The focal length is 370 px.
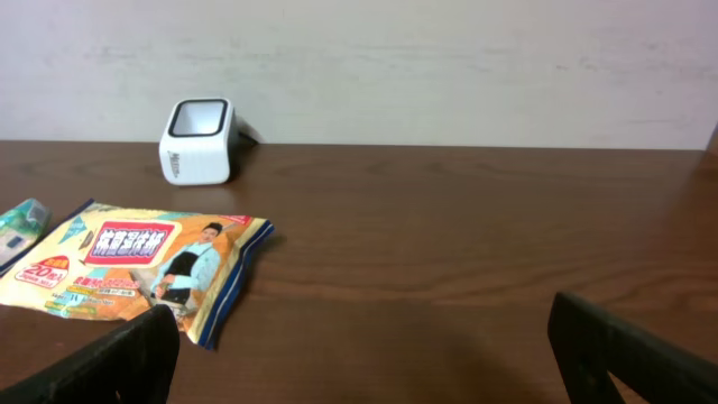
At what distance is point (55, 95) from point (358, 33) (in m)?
0.502

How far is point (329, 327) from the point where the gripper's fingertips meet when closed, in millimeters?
215

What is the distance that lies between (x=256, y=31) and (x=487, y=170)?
393 millimetres

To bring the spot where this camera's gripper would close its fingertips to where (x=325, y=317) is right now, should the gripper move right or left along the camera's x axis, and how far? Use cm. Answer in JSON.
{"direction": "left", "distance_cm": 2.5}

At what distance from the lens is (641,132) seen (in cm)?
58.1

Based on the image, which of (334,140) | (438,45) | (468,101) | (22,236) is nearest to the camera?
(22,236)

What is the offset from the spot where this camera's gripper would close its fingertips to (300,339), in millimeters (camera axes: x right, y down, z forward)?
(-44, 75, 193)

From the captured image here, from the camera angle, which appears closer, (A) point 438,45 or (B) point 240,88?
(A) point 438,45

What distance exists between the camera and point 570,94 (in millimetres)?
555

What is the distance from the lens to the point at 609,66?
0.532 m

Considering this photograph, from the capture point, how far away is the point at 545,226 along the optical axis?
41.7cm

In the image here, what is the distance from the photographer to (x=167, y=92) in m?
0.577

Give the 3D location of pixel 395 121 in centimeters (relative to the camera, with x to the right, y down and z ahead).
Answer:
(6.4, -12.7, 58.8)

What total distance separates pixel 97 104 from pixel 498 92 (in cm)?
64.5

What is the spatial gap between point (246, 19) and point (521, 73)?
0.411 metres

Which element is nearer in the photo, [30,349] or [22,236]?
[30,349]

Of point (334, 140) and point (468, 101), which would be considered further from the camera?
point (334, 140)

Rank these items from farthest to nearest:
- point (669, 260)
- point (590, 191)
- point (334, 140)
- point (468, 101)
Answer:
1. point (334, 140)
2. point (468, 101)
3. point (590, 191)
4. point (669, 260)

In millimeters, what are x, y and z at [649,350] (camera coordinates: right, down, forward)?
(52, 27, 64)

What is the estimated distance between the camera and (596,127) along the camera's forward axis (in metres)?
0.579

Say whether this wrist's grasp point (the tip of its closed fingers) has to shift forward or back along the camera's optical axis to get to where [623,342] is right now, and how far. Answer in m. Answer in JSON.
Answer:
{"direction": "back", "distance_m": 0.027}

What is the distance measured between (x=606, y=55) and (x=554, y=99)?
0.282 ft

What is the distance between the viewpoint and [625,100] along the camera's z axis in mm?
556

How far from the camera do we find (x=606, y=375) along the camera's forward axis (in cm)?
7.4

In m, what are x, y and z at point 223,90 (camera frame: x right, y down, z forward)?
(-0.208, -0.174, 0.573)

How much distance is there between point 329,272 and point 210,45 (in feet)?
1.315

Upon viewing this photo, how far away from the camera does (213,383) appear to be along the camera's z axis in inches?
10.08
